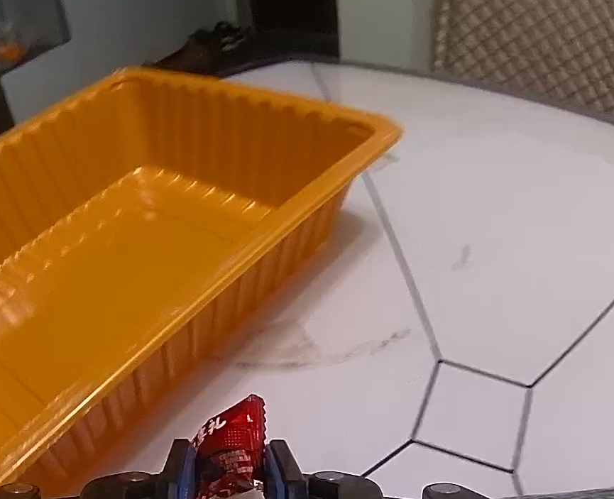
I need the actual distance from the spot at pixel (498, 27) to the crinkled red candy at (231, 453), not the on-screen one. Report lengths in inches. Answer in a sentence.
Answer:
The 3D distance between the spot at pixel (498, 27) and the crinkled red candy at (231, 453) comes to 40.8 inches.
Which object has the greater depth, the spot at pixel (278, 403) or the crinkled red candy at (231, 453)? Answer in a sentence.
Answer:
Measured from the camera, the farther of the spot at pixel (278, 403) and the crinkled red candy at (231, 453) is the spot at pixel (278, 403).
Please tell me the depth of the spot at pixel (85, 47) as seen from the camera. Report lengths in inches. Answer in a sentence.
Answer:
The distance between the lens and the spot at pixel (85, 47) is 81.0 inches.
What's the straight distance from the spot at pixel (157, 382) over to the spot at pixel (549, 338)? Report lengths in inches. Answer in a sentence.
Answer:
The Euclidean distance from the spot at pixel (157, 382) to the spot at pixel (549, 338) measures 7.2 inches.
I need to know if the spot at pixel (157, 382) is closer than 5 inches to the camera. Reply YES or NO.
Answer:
NO
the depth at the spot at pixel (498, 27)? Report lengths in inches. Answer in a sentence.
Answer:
Seen from the camera, the spot at pixel (498, 27) lies at a depth of 36.9 inches.
